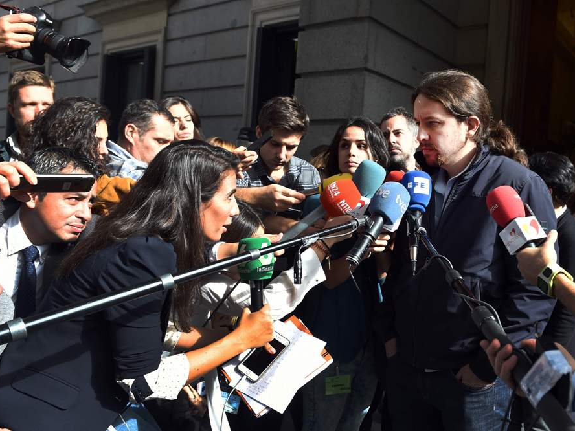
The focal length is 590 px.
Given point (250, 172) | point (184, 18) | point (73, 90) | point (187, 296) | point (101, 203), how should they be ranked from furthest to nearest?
point (73, 90) → point (184, 18) → point (250, 172) → point (101, 203) → point (187, 296)

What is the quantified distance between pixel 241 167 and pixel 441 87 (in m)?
1.24

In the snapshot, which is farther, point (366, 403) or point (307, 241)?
point (366, 403)

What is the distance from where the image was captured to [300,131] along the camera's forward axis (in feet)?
12.4

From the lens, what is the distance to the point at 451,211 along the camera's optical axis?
247 cm

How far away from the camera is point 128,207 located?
212cm

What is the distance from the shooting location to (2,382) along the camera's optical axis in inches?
71.7

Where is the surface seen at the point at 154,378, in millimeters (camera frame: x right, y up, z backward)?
(-435, -535, -1904)

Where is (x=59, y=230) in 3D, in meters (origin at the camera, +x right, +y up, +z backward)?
(-0.97, -0.06, -2.47)

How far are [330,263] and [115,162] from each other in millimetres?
1455

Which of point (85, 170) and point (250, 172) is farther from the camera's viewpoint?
point (250, 172)

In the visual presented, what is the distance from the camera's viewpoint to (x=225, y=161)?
229 centimetres

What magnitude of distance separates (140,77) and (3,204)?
836cm

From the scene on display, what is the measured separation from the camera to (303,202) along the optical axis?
3.50 meters

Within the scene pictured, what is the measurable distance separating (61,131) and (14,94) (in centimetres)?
133

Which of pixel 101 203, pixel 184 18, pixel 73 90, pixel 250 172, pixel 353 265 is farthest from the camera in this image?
pixel 73 90

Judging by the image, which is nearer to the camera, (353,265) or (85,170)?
(353,265)

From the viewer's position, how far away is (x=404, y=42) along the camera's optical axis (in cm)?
592

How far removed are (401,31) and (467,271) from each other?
4069mm

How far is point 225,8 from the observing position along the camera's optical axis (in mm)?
8650

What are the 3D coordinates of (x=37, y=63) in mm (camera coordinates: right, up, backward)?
(-1246, 756, -2882)

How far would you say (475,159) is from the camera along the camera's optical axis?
8.26 ft

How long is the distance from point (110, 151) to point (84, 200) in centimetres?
113
